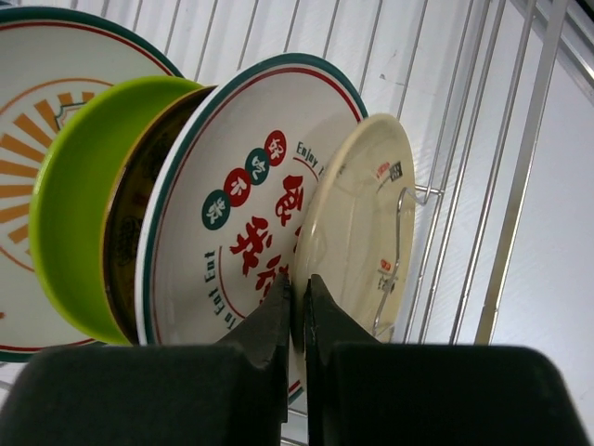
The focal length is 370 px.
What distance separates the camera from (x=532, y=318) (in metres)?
0.25

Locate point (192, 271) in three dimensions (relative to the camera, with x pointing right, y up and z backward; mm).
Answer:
(-41, -17, -138)

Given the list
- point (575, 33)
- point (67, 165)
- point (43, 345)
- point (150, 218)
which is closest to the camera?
point (150, 218)

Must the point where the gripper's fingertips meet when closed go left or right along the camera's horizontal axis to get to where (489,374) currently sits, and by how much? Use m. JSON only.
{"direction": "right", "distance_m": 0.019}

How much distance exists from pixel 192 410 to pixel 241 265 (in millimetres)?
133

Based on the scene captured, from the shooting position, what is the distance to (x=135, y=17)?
298 millimetres

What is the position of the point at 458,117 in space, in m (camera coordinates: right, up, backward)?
(0.113, 0.078, -0.261)

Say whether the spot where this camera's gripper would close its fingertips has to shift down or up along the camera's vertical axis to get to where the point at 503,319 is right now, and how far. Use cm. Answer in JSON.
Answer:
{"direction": "down", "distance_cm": 4.1}

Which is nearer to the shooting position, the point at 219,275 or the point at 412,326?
the point at 219,275

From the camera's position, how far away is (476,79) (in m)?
0.26

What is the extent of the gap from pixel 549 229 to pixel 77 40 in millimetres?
301

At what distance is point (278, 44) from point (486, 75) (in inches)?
5.99

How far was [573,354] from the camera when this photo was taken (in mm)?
244

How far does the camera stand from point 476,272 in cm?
25.5

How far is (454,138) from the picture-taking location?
0.26m

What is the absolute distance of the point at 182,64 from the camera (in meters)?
0.29

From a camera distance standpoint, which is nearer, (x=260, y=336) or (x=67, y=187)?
(x=260, y=336)

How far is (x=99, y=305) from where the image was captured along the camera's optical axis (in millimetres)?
172

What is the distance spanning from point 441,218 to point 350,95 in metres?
0.12

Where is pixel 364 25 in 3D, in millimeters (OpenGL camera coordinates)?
(47, 151, -273)

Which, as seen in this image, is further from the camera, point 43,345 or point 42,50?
point 43,345

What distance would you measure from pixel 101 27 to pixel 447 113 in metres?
0.22

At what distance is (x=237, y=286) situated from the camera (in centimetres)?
16.2

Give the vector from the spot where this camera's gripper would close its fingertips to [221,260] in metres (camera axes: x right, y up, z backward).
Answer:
(-0.031, 0.009, -0.002)

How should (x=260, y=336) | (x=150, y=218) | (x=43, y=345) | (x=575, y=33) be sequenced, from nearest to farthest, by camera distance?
(x=260, y=336), (x=150, y=218), (x=43, y=345), (x=575, y=33)

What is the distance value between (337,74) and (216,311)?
0.12 m

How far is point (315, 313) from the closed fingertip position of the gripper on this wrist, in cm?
4.8
